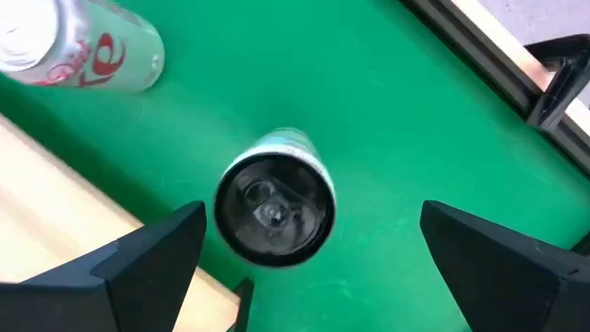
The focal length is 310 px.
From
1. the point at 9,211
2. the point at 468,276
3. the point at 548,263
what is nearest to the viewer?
the point at 548,263

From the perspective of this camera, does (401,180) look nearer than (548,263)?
No

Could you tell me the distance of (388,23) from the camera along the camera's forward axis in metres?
0.27

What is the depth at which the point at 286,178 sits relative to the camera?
0.13 m

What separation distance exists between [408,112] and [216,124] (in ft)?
0.57

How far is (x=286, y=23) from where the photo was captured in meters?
0.27

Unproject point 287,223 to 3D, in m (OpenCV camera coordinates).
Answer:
(-0.003, 0.024, 0.131)

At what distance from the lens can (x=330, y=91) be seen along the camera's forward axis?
27.7cm

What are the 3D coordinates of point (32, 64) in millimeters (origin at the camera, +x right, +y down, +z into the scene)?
(-139, -53, 161)

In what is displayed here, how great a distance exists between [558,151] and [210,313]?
13.77 inches

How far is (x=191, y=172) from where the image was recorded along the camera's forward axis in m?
0.29

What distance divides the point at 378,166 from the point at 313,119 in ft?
0.24

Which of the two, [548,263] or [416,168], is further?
[416,168]

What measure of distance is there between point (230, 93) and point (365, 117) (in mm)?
124

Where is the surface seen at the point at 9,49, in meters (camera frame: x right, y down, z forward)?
(-0.146, -0.059, 0.156)

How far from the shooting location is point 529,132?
28.2 cm

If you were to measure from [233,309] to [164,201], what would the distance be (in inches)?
4.74

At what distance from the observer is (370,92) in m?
0.28

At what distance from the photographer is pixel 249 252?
0.419ft

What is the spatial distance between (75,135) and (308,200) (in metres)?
0.27

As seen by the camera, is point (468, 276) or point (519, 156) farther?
point (519, 156)

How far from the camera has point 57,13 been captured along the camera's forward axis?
0.16 meters

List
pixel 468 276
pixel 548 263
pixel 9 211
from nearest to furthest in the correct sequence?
pixel 548 263 < pixel 468 276 < pixel 9 211
